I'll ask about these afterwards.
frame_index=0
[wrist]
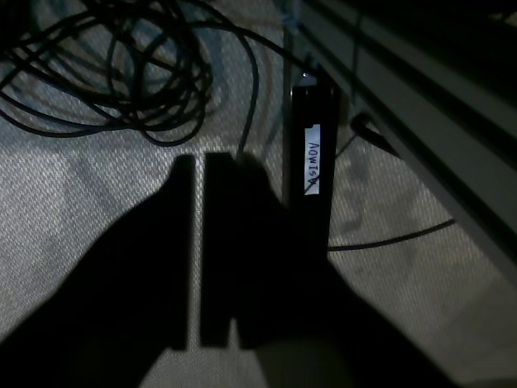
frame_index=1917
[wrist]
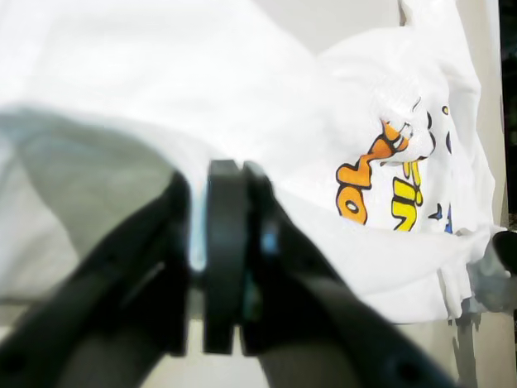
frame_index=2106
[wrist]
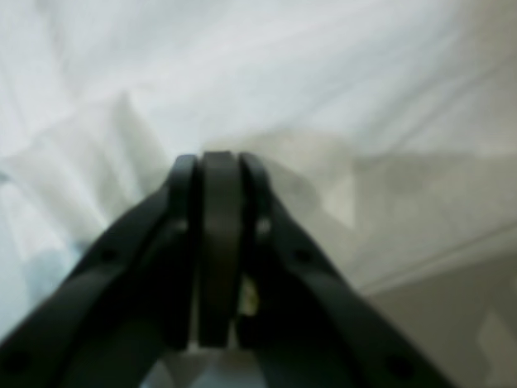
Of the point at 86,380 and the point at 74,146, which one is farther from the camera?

The point at 74,146

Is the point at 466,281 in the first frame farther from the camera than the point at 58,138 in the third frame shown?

Yes

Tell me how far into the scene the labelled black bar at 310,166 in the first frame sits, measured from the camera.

59.3 centimeters

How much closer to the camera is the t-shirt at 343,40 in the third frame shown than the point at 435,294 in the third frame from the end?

73.1 centimeters

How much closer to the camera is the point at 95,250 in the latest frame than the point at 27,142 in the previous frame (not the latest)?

5.7 centimeters

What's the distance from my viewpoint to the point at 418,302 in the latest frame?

13.2 centimeters

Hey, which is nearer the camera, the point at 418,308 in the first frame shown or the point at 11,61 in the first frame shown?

The point at 11,61 in the first frame shown

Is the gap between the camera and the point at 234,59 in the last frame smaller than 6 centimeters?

No

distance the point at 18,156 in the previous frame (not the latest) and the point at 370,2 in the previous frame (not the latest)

35.3 centimeters

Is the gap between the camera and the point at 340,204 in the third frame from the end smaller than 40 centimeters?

No

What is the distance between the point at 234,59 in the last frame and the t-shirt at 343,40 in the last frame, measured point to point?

3.0 centimeters

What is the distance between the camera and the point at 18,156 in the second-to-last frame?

14.0 centimeters

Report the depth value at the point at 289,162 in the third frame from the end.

59.4 centimeters

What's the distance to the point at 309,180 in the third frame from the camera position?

13.1 centimeters

